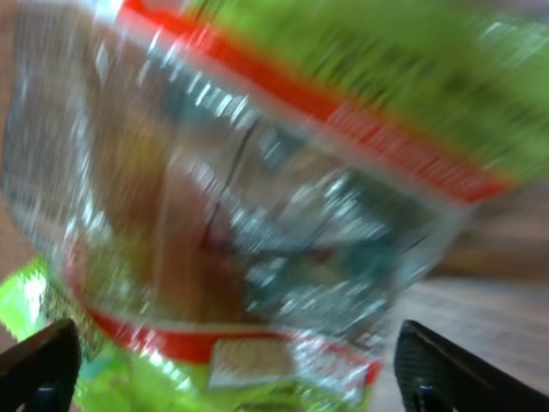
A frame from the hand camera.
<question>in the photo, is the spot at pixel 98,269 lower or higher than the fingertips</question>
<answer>Higher</answer>
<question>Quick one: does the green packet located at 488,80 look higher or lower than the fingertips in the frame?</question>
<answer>Higher</answer>
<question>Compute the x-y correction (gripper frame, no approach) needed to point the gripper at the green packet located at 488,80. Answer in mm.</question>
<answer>Right by 59 mm, up by 62 mm</answer>
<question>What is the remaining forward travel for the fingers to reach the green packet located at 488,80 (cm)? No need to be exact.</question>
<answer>2 cm</answer>
